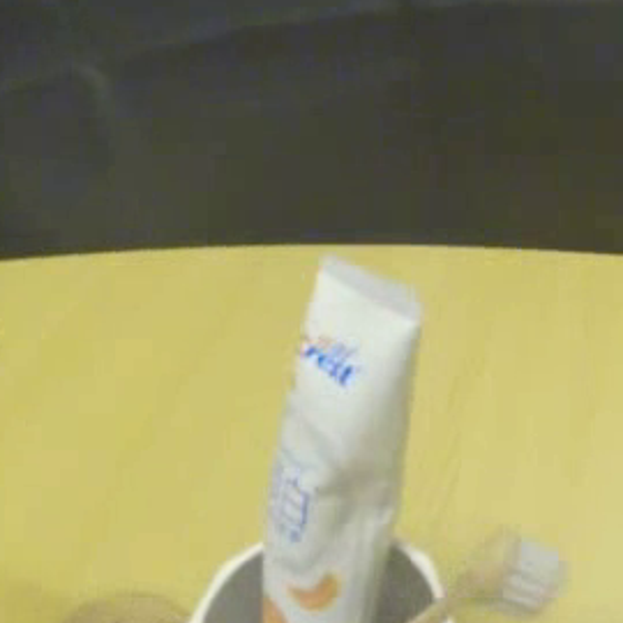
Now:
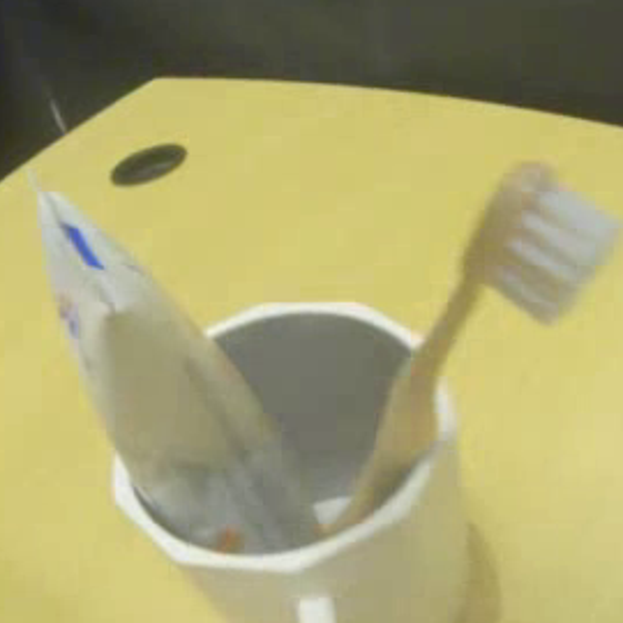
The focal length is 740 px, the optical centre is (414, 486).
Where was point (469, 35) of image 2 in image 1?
[197, 191]
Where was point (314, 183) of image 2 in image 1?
[85, 347]
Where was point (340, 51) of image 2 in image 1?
[109, 220]
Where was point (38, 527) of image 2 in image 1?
out of view
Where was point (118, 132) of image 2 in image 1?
out of view
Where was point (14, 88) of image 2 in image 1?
out of view
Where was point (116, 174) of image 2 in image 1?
out of view
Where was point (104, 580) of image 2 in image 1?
out of view
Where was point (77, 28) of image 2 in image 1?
out of view
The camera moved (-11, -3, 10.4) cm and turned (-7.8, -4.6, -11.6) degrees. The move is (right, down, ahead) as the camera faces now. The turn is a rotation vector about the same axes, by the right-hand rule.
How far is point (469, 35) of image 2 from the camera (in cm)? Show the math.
Same point in image 1: (197, 191)
Lens distortion: too large to triangulate
Depth by eye ≈ 43.2 cm
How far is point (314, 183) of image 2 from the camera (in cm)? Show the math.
Same point in image 1: (85, 347)
Lens distortion: too large to triangulate
Depth by eye ≈ 38.9 cm
